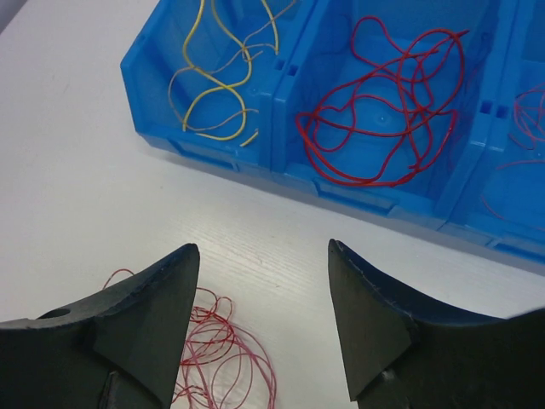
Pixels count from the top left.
The lateral offset of the blue plastic bin at 154,57 from the gripper fingertips is 10.8 centimeters to the left.
In the pointing direction, the distance still to close between the jaws and the blue plastic bin at 154,57 is 23.4 centimeters.
